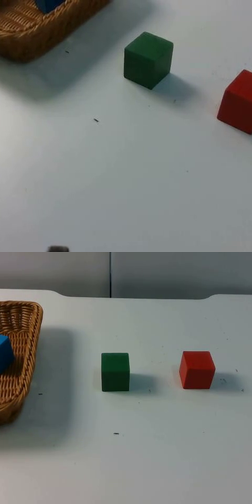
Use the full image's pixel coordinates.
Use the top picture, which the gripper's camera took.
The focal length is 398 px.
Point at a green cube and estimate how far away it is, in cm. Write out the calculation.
Location: (148, 59)
Opposite edges: (137, 83), (157, 36)
Size in the image = sqrt((157 - 137)^2 + (83 - 36)^2) = 51 px
Real size: about 7.0 cm
Depth = focal length * real size / size in the image = 398 * 7.0 / 51 = 54.6 cm
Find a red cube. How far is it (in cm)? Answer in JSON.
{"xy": [247, 101], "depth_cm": 48.2}
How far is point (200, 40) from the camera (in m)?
0.637
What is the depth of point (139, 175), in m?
0.481
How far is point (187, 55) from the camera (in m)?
0.617
